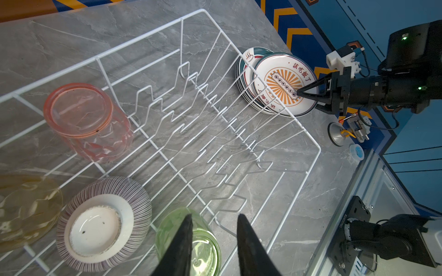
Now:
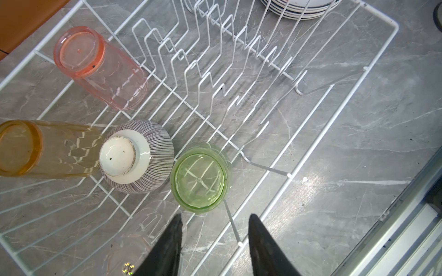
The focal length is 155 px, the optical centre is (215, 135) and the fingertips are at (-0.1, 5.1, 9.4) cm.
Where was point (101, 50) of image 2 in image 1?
[108, 116]
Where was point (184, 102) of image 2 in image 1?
[168, 163]
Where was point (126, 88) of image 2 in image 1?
[115, 146]
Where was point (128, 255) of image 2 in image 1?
out of view
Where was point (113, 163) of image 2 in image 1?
[86, 238]
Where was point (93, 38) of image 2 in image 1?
[101, 101]
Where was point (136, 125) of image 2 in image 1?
[119, 188]
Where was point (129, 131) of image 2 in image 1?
[113, 197]
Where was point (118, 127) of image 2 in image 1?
[95, 186]
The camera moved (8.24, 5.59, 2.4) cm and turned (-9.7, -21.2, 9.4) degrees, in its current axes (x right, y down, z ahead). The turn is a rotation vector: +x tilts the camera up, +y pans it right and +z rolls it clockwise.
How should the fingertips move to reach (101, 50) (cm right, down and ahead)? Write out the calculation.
Match in image 1: (108, 116)
Lens distortion: small
Without the rotation = (108, 116) rotated by (9.7, 21.2, -9.4) degrees = (173, 105)
Disparity in x = 173 - 101 = 72 px
Pixels from centre = 173 - 215 = -42 px
Depth = (focal length * move right - pixels from centre * move ahead) / disparity = (155 * 8.24 - (-42) * 2.4) / 72 = (1277.2 - (-100.8)) / 72 = 1378 / 72 = 19.1 cm
Right of the camera: about -14.0 cm
Down from the camera: about -9.7 cm
Offset = (right, down, depth) - fingertips = (-14.0, -9.7, 19.1) - (-0.1, 5.1, 9.4) = (-13.9, -14.8, 9.7) cm
Would closing now pinch that exact spot? no
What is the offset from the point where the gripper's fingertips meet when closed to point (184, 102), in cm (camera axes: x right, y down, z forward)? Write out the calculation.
Match in image 1: (168, 163)
Lens distortion: small
Without the rotation = (168, 163) rotated by (9.7, 21.2, -9.4) degrees = (230, 138)
Disparity in x = 230 - 184 = 46 px
Pixels from centre = 230 - 215 = 15 px
Depth = (focal length * move right - pixels from centre * move ahead) / disparity = (155 * 8.24 - 15 * 2.4) / 46 = (1277.2 - 36) / 46 = 1241.2 / 46 = 27.0 cm
Right of the camera: about -5.5 cm
Down from the camera: about -5.4 cm
Offset = (right, down, depth) - fingertips = (-5.5, -5.4, 27.0) - (-0.1, 5.1, 9.4) = (-5.4, -10.5, 17.6) cm
Would closing now pinch that exact spot? no
